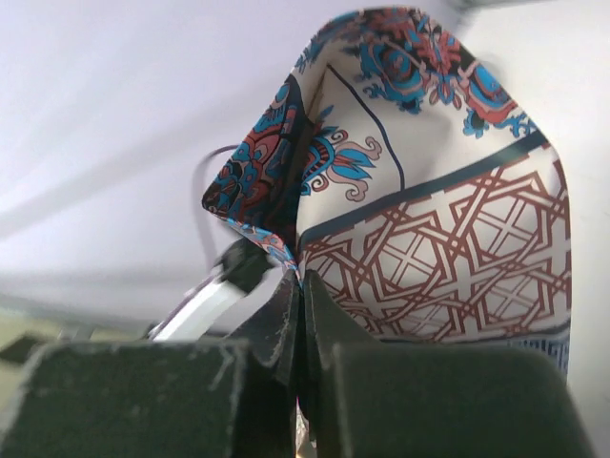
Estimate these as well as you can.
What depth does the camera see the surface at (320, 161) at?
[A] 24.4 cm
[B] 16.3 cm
[B]
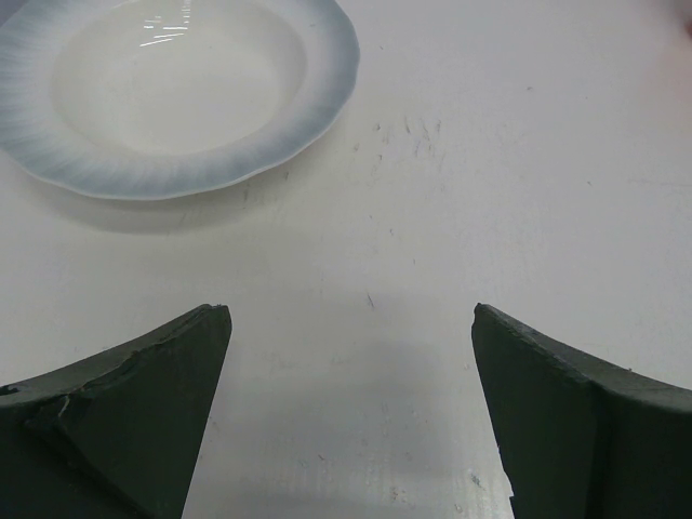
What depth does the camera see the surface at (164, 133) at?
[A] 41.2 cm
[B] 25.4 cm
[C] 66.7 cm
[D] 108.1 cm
[B]
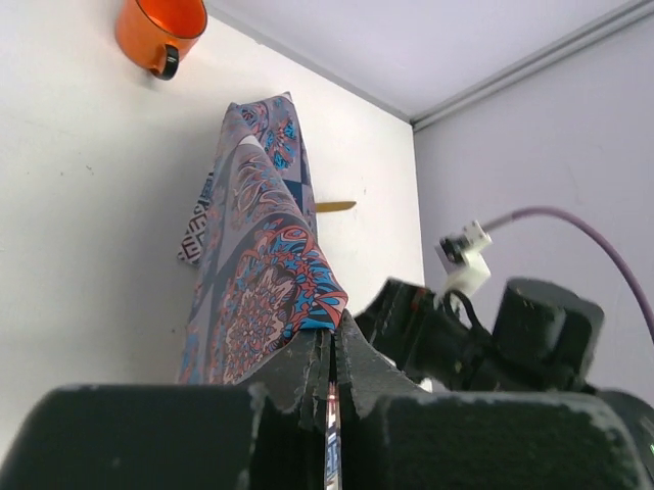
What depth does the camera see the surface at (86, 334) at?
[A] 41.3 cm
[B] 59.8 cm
[A]
